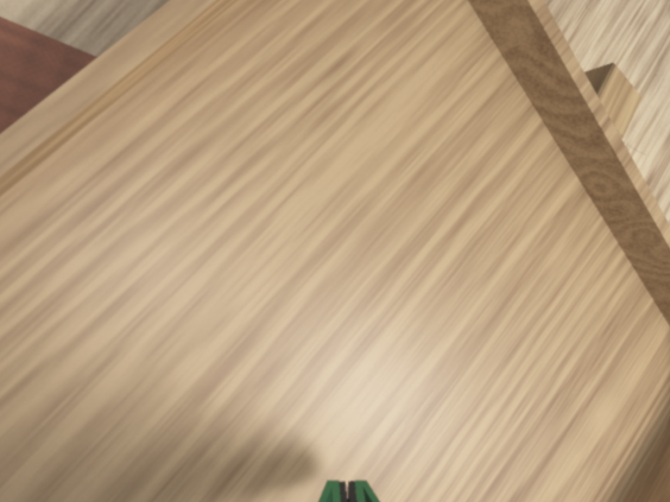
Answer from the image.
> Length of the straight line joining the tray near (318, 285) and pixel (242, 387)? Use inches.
roughly 1.6 in
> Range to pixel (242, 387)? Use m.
roughly 0.149 m
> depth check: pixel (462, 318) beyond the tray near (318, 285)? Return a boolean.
true
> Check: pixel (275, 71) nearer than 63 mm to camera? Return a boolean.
false
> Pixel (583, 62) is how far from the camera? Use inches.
roughly 8.5 in
